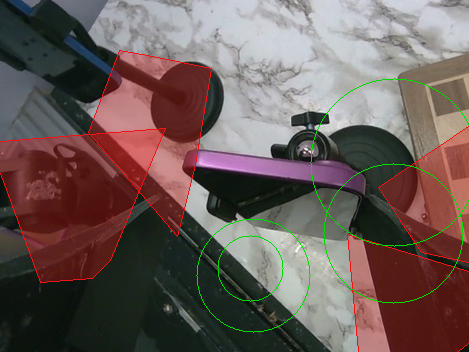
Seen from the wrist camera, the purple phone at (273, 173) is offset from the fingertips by 0.5 cm right.
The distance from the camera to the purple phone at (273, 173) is 12.8 cm.
